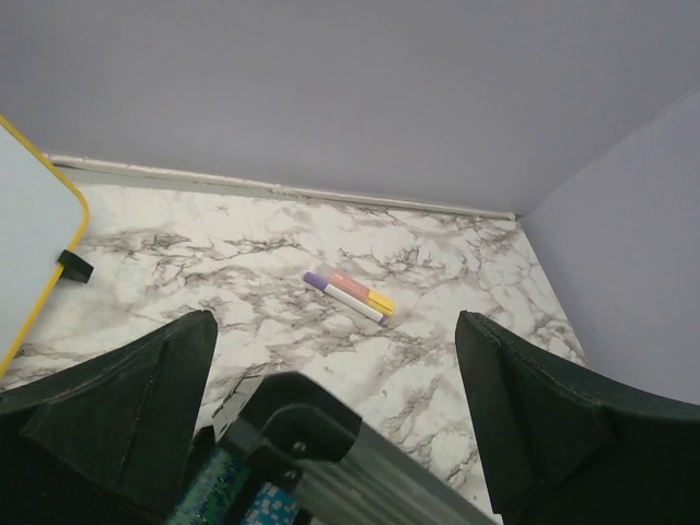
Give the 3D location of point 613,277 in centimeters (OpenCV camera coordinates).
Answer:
(47.4, 1.7, 77.7)

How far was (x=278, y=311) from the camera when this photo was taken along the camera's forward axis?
517 mm

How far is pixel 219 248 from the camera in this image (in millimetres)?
518

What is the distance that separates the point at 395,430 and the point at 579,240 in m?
0.563

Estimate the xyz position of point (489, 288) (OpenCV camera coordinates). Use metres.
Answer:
(0.234, 0.035, 0.740)

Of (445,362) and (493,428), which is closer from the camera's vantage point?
(493,428)

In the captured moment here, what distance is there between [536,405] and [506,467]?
2.6cm

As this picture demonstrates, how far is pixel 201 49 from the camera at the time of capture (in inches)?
16.04

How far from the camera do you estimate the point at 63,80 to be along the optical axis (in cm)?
40.3

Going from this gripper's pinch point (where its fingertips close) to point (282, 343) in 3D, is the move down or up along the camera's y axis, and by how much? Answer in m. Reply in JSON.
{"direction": "down", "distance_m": 0.070}

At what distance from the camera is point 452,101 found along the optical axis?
560 millimetres

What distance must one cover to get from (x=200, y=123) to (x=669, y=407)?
514 millimetres

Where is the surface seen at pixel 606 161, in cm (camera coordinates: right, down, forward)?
(47.0, -19.8, 78.9)

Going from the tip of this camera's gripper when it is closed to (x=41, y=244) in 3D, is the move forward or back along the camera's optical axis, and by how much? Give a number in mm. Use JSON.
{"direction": "forward", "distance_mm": 221}

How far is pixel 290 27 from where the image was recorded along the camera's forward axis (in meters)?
0.410

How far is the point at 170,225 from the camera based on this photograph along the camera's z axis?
501 millimetres

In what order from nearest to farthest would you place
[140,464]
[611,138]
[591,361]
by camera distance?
[140,464], [611,138], [591,361]

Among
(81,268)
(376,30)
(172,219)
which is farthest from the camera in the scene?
(172,219)

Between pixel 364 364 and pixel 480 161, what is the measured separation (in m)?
0.392

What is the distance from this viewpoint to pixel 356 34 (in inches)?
17.10

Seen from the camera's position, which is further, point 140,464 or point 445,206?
point 445,206

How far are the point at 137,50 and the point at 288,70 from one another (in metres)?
0.144

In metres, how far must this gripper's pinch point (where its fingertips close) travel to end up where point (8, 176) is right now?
0.350

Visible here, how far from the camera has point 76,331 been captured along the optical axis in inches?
15.73

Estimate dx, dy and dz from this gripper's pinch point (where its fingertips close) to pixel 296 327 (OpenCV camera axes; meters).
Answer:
(-0.062, 0.053, 0.368)

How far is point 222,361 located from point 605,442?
436 millimetres

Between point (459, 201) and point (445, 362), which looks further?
point (459, 201)
